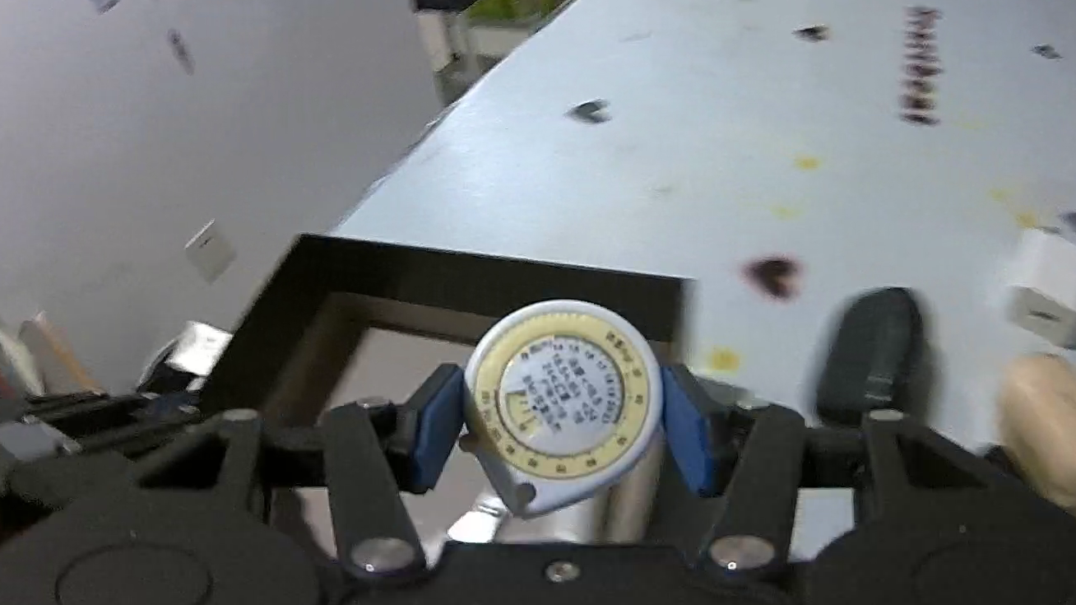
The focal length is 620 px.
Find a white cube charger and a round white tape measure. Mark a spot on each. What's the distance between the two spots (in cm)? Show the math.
White cube charger: pixel (1047, 283), depth ~ 24.5 cm
Round white tape measure: pixel (563, 409), depth ~ 12.4 cm
Gap in the image plane ~ 24.9 cm
Depth gap = 24.5 - 12.4 = 12.1 cm
Total distance = sqrt(gap in the image plane**2 + depth gap**2) = sqrt(24.9**2 + 12.1**2) = 27.7 cm
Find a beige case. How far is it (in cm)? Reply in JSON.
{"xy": [1055, 434], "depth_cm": 18.4}
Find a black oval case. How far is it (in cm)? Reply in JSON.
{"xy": [872, 354], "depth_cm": 23.3}
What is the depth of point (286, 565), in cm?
4.9
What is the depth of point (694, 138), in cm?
40.9
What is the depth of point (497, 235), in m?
0.370
